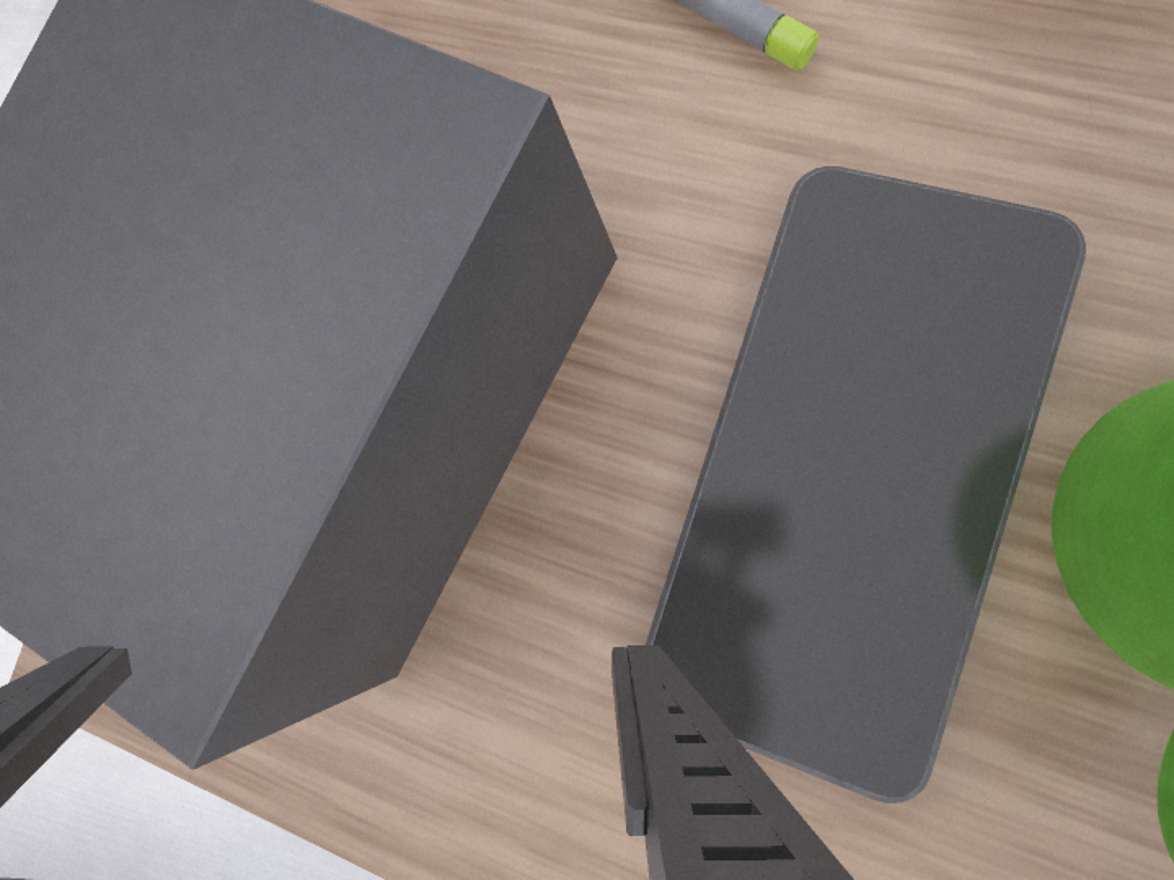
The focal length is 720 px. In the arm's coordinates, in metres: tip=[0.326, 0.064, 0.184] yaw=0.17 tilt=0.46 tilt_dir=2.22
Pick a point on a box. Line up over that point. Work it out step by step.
Box: at (264, 344)
Where the gripper would land: (561, 588)
Gap right in the picture ≈ -0.038 m
Gap up in the picture ≈ 0.051 m
Picture right, in the arm's axes = (cos(yaw), sin(yaw)) = (cos(0.17), sin(0.17)) = (0.986, 0.169)
Picture up, in the arm's axes = (-sin(yaw), cos(yaw)) = (-0.169, 0.986)
Move = gap right × picture right + gap up × picture up = -0.038 × (0.986, 0.169) + 0.051 × (-0.169, 0.986) = (-0.046, 0.044) m
New position = tip + move = (0.326, 0.064) + (-0.046, 0.044) = (0.280, 0.108) m
Length of the move = √((-0.046)² + 0.044²) = 0.064 m
Lined up before the move (within 0.02 m)? 0.064 ≥ 0.02, so no
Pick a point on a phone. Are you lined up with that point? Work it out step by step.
Phone: at (866, 471)
Where the gripper would land: (561, 588)
Gap right in the picture ≈ 0.081 m
Gap up in the picture ≈ 0.032 m
Picture right, in the arm's axes = (cos(yaw), sin(yaw)) = (cos(0.17), sin(0.17)) = (0.986, 0.169)
Picture up, in the arm's axes = (-sin(yaw), cos(yaw)) = (-0.169, 0.986)
Move = gap right × picture right + gap up × picture up = 0.081 × (0.986, 0.169) + 0.032 × (-0.169, 0.986) = (0.074, 0.045) m
New position = tip + move = (0.326, 0.064) + (0.074, 0.045) = (0.400, 0.109) m
Length of the move = √(0.074² + 0.045²) = 0.087 m
Lined up (within 0.02 m)? 0.087 ≥ 0.02, so no
